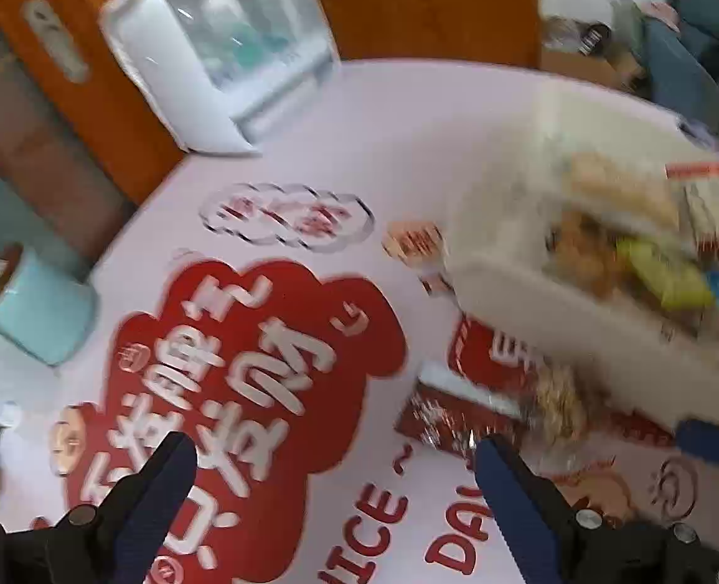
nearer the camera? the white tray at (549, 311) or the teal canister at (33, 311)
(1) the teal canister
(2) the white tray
2
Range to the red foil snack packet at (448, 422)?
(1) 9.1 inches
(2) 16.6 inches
1
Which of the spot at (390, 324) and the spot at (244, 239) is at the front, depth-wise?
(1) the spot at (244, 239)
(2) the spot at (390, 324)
2
